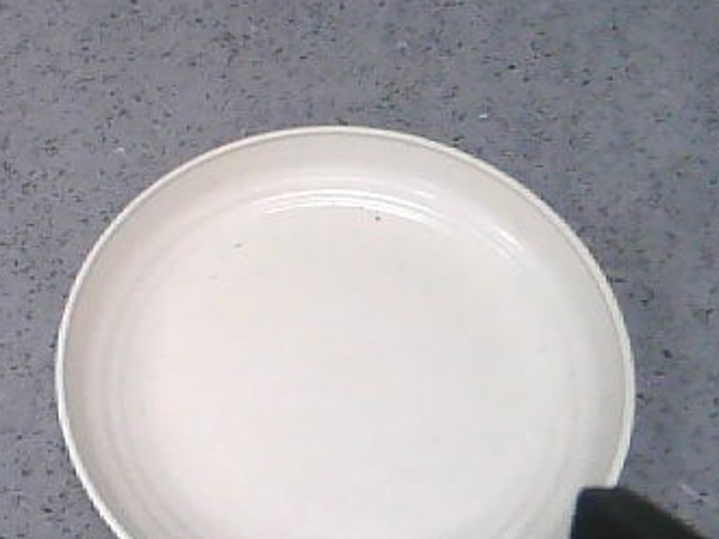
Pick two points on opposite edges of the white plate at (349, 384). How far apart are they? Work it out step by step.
Actual size ≈ 19.3 cm
Edges: (59, 384), (633, 384)
Size in pixels = 633 − 59 = 574 px
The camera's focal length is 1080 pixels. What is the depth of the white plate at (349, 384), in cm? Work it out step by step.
Depth = focal length × actual size / size in pixels = 1080 × 19.3 / 574 = 36.3 cm
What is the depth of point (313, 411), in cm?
38.3
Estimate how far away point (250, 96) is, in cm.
46.9
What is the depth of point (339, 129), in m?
0.422
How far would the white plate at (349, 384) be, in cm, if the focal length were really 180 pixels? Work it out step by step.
Depth = focal length × actual size / size in pixels = 180 × 19.3 / 574 = 6.1 cm
